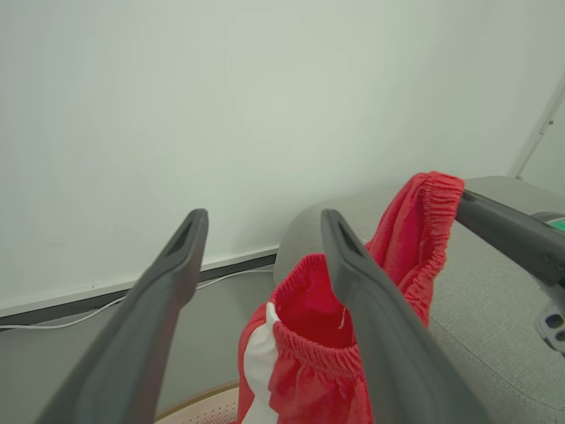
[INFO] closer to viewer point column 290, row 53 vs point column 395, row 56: point column 290, row 53
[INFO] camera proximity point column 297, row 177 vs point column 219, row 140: point column 219, row 140
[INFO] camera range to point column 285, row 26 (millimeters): 510
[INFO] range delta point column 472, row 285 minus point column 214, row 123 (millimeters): -91
